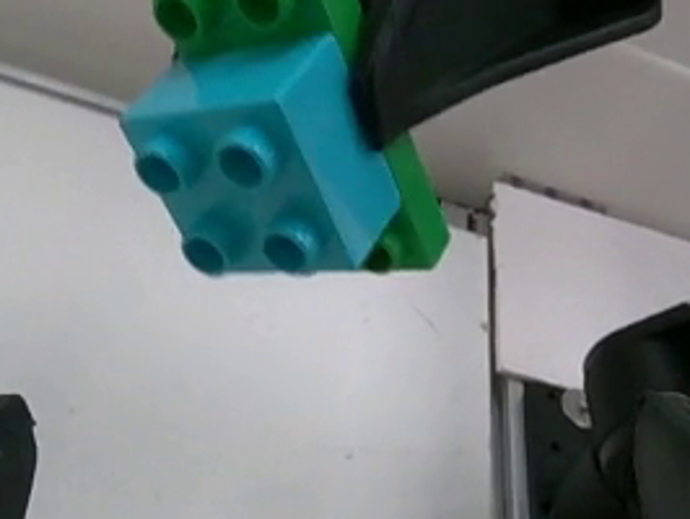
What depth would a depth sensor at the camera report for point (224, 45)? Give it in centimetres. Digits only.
16.2
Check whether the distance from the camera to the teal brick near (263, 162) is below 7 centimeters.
nope
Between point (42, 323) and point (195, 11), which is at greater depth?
point (42, 323)
